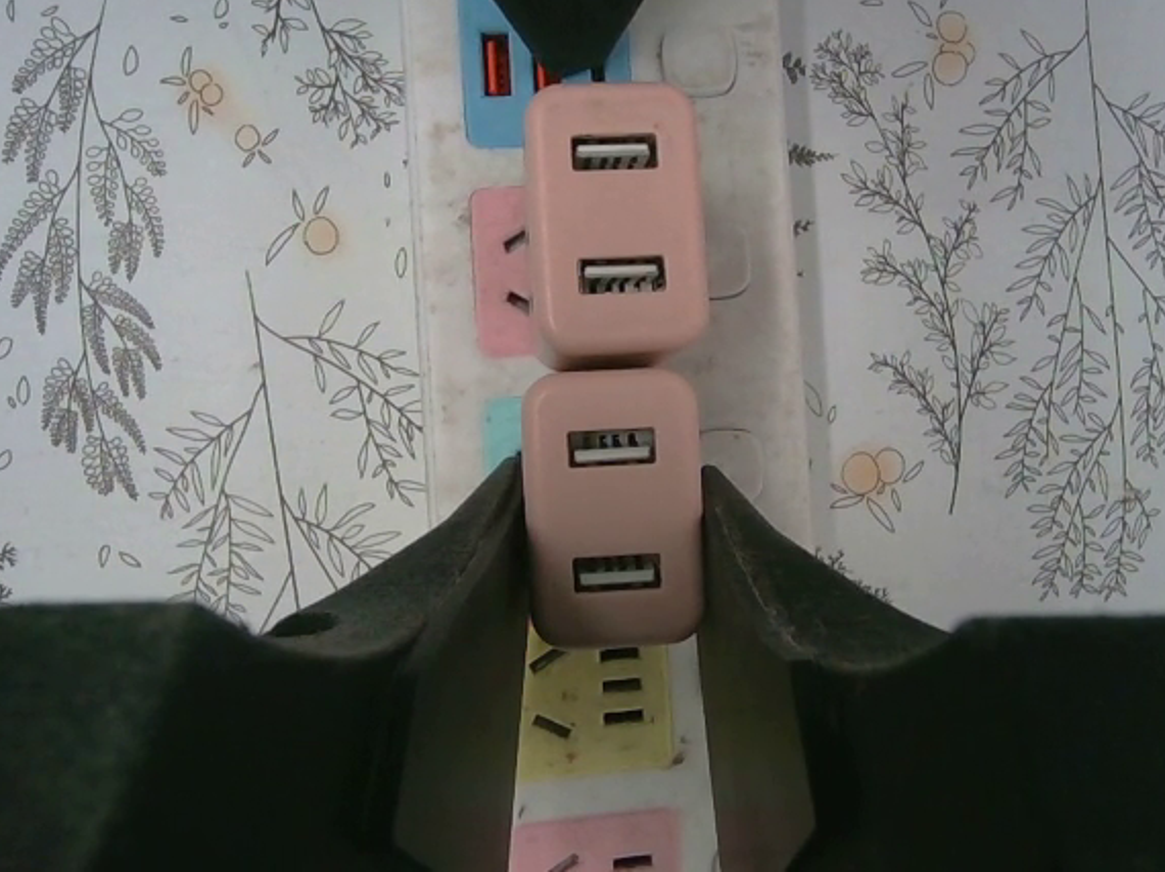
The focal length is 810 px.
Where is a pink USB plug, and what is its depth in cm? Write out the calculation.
Location: (616, 454)
Endpoints: (607, 369), (619, 643)
Apparent size = sqrt((619 - 607)**2 + (643 - 369)**2) = 274 px
Actual size ~ 3.9 cm
Distance = focal length * actual size / apparent size = 810 * 3.9 / 274 = 11.5 cm
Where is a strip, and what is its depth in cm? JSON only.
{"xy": [753, 201], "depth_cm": 16.5}
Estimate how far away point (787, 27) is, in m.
0.198
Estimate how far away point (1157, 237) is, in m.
0.208
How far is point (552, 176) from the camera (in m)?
0.115
